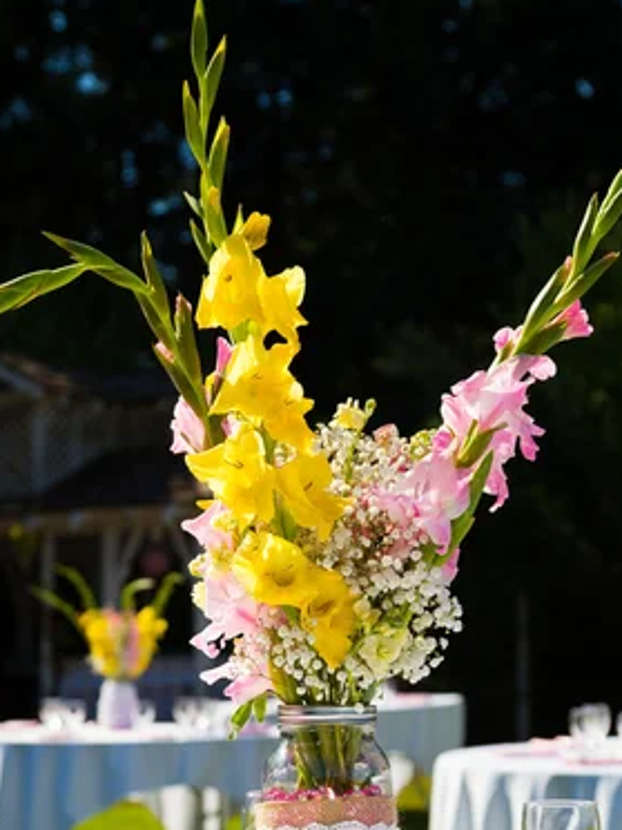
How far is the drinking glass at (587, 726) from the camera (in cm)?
573.0
